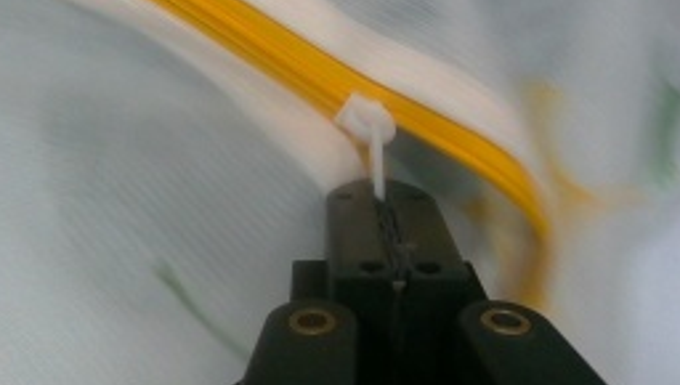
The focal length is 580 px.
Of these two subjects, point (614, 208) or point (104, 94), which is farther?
point (614, 208)

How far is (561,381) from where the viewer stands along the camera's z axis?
0.204 ft

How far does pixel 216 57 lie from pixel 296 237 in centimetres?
4.7

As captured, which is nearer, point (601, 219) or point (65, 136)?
point (65, 136)

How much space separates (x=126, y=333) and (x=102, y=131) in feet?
0.17

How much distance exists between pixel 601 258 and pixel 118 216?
16.1cm

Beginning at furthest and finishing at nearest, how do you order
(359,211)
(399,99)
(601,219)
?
(601,219) > (399,99) > (359,211)

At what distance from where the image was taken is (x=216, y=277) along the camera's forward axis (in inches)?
5.65

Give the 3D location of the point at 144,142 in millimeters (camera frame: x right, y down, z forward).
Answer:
(-50, -13, 145)

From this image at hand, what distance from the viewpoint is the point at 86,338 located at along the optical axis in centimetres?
14.5

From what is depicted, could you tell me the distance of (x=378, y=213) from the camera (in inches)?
4.02

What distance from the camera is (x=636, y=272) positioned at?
207 millimetres

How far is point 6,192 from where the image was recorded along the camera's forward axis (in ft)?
0.49

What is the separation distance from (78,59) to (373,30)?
75 millimetres

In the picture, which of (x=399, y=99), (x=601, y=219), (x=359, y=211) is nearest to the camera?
(x=359, y=211)

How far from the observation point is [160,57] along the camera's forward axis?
0.462 ft

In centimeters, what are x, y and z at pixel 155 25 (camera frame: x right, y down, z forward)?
(-4.4, -4.0, 13.7)

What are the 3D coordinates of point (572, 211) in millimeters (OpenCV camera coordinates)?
(81, 7, 205)

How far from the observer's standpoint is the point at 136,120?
0.14 metres

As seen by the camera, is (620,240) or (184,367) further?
(620,240)

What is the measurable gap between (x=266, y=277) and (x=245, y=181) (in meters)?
0.02

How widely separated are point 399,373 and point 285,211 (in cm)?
6.6

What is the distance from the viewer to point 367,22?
14.8cm
